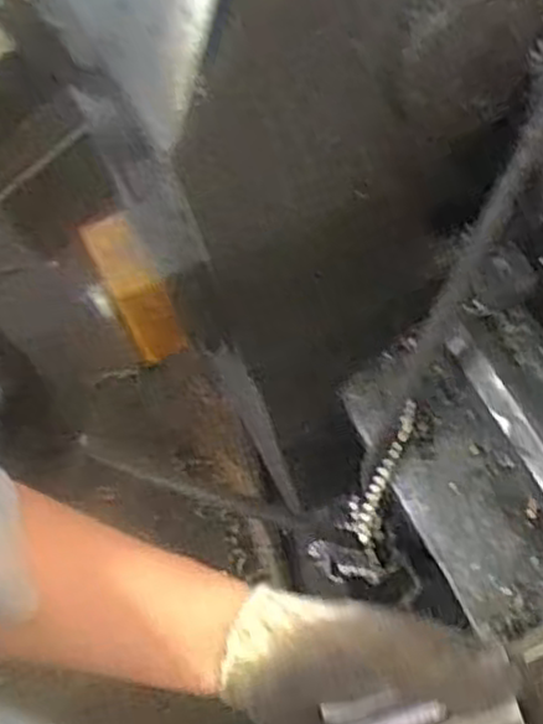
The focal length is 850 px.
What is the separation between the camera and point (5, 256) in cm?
181.4

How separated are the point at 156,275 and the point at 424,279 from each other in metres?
0.202

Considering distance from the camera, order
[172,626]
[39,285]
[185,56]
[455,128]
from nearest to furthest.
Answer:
[172,626] → [185,56] → [455,128] → [39,285]

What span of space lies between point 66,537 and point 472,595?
338mm

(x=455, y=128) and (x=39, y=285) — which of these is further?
(x=39, y=285)

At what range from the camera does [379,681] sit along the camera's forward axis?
35.4 cm

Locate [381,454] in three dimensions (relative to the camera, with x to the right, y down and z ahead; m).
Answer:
(0.092, 0.077, 0.710)

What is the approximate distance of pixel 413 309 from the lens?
0.695 m

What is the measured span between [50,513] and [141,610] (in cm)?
8.0

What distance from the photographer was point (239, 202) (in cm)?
60.2

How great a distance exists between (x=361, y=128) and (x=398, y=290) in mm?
159

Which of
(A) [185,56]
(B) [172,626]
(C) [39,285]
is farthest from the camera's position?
(C) [39,285]

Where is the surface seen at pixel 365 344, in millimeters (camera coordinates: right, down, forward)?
(80, -13, 725)

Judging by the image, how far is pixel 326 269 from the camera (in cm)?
66.0

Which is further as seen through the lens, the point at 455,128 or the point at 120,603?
the point at 455,128

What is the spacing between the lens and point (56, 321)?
1818 mm

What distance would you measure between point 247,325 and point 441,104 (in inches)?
9.26

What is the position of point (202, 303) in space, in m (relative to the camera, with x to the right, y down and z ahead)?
(-0.048, -0.040, 0.674)

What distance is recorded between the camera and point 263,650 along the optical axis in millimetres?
383

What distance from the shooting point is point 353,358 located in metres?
0.738

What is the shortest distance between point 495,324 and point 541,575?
19.7 cm

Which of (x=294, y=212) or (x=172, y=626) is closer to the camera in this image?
(x=172, y=626)

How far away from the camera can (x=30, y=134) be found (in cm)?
176.2
